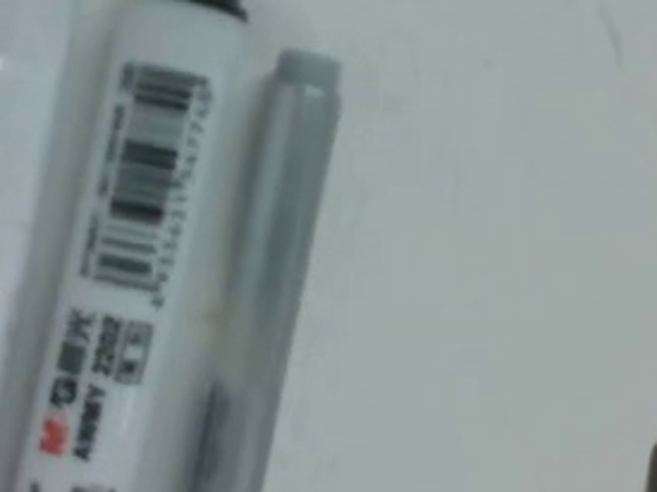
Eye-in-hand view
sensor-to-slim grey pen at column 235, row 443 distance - 186mm
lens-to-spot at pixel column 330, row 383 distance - 185mm
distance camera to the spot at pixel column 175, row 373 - 185mm
